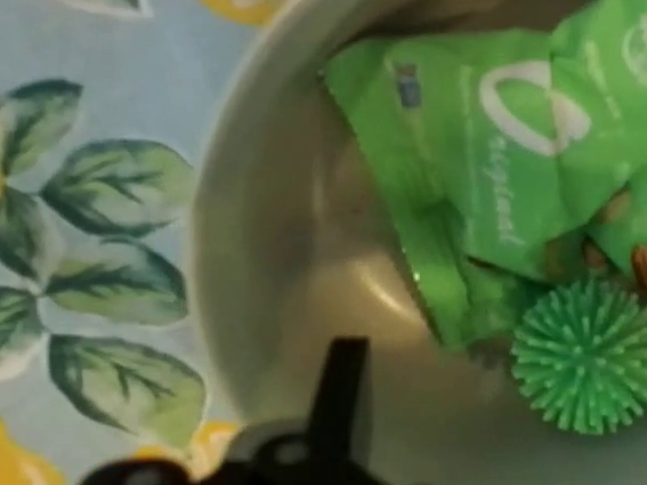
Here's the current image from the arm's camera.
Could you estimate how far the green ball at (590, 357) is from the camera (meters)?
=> 0.198
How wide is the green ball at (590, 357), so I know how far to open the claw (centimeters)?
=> 3.8
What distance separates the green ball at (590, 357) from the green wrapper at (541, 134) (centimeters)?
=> 5.4
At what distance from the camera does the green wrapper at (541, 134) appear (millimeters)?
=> 183
